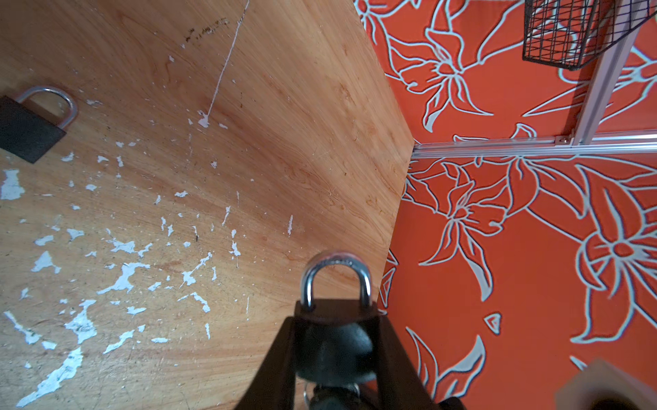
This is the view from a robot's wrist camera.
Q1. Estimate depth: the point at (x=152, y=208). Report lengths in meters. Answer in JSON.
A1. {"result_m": 0.220}

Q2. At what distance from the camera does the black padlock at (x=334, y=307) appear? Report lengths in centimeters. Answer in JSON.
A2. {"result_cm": 8.7}

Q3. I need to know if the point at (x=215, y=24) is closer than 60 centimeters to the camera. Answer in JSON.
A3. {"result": true}

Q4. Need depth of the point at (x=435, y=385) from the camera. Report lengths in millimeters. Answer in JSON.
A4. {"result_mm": 543}

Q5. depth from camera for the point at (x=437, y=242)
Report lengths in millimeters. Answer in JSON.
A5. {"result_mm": 670}

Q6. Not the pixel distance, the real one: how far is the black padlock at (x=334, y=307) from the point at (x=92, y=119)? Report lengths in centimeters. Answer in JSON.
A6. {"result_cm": 23.9}

